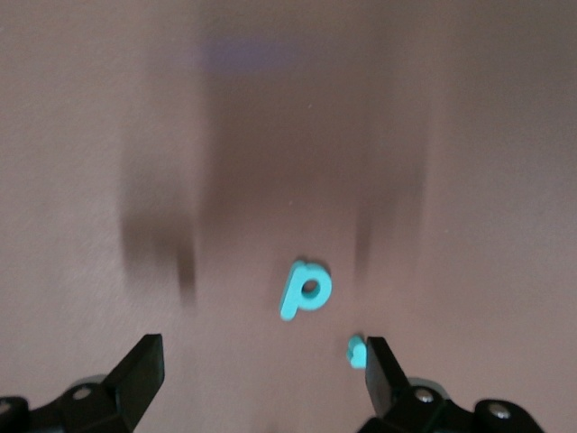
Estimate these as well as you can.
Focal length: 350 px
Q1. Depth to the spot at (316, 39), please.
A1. 16.9 centimetres.

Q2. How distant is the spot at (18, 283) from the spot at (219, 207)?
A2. 10.3 centimetres.

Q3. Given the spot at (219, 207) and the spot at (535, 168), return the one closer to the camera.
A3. The spot at (219, 207).

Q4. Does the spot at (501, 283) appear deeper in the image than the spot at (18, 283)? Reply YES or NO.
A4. YES.

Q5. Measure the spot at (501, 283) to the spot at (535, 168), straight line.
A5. 7.6 centimetres.

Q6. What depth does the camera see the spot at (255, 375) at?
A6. 20.5 centimetres.

